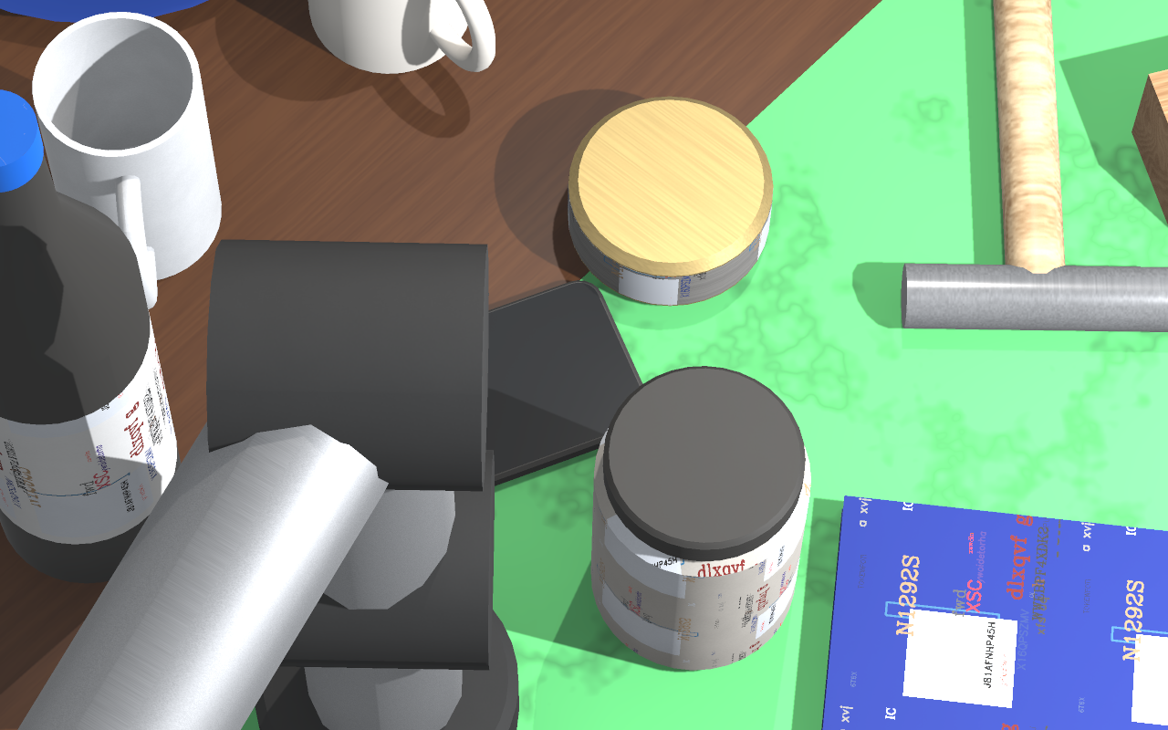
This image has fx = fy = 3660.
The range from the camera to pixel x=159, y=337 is 1.52 m.
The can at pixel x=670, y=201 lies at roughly 1.51 m from the camera.
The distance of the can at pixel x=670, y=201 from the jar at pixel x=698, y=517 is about 0.20 m.
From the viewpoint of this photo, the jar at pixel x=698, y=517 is 1.35 m away.
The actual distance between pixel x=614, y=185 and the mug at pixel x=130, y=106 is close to 0.20 m.
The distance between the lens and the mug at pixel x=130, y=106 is 1.53 m.
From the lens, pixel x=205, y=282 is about 1.53 m away.
